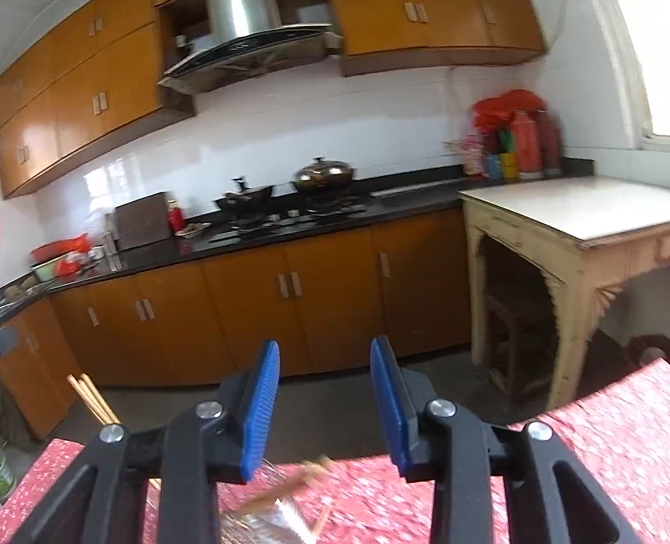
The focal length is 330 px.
Which of the two, the spot at pixel (185, 122) or the spot at pixel (256, 257), is further from the camera?
It would be the spot at pixel (185, 122).
Which of the two, the spot at pixel (271, 447) or the spot at pixel (397, 280), is further from the camera?
It would be the spot at pixel (397, 280).
Which of the two, the spot at pixel (116, 256) or the spot at pixel (109, 270), is further from the camera?
It would be the spot at pixel (116, 256).
For the log: distance between the spot at pixel (397, 280) and the spot at pixel (271, 447)?
approx 3 ft
What is the depth value of the spot at pixel (232, 330)?
The spot at pixel (232, 330) sits about 5 ft away.
Quick check: how far is the spot at pixel (185, 122) from the spot at pixel (109, 270)?
I get 3 ft.
what's the real distance the spot at pixel (232, 330) to the spot at pixel (116, 256)
I'd say 3 ft.
